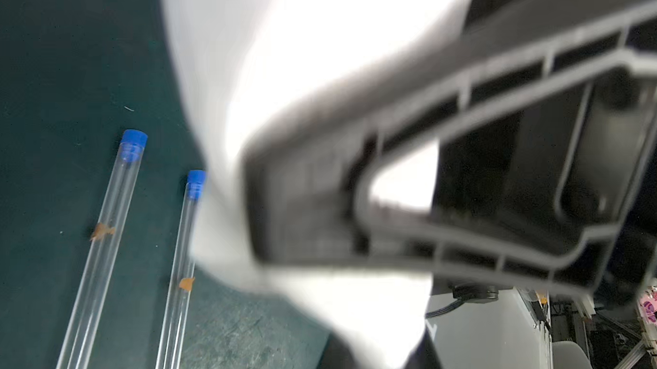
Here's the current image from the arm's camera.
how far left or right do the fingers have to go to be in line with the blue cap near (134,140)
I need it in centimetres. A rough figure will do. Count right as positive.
-18

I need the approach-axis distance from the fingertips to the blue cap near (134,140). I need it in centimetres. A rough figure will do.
16

